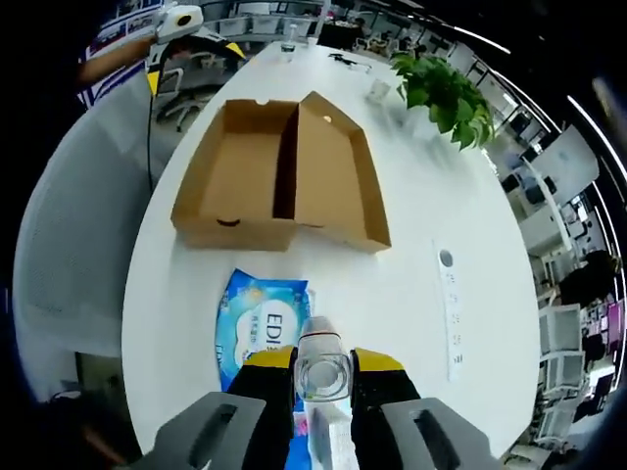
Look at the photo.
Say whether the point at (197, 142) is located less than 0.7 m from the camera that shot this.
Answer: yes
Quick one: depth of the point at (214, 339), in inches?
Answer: 9.2 in
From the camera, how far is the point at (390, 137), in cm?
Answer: 50.8 cm
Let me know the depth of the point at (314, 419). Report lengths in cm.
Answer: 21.1 cm
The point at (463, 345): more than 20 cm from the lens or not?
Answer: yes
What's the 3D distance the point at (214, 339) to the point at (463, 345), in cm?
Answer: 44.8 cm
